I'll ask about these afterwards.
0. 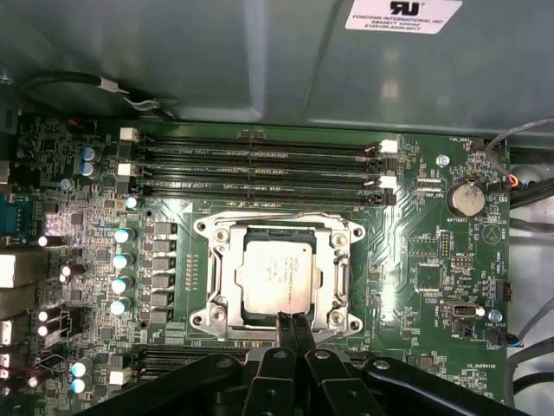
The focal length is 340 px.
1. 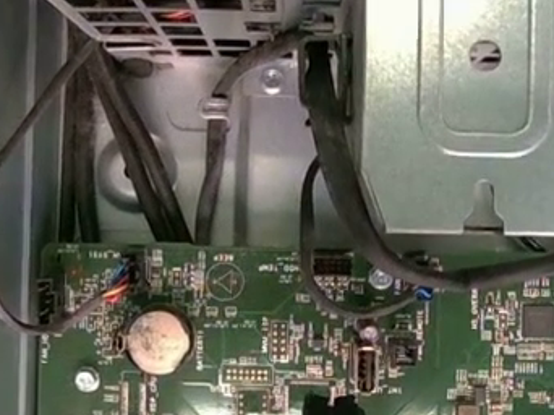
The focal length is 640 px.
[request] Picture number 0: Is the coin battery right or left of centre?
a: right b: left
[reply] a
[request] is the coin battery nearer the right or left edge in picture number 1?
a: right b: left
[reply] b
